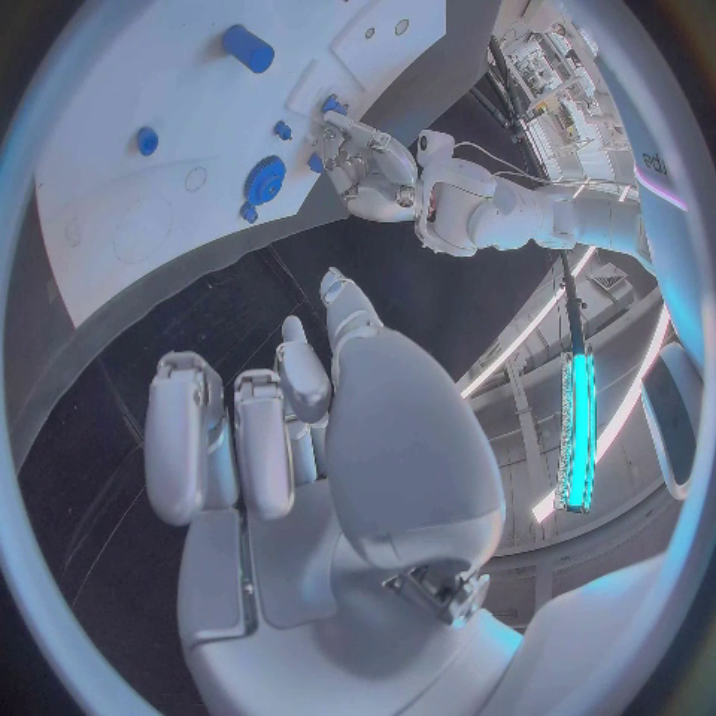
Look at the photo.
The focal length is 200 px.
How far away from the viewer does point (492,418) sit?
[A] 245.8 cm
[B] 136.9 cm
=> [A]
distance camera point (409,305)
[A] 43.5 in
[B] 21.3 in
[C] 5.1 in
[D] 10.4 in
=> [A]
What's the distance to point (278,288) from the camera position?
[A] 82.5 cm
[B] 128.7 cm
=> [A]
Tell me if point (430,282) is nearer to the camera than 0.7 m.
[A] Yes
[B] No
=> [B]
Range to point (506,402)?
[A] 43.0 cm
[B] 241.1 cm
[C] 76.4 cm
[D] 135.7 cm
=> [B]
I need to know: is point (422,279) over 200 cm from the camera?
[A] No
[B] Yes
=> [A]
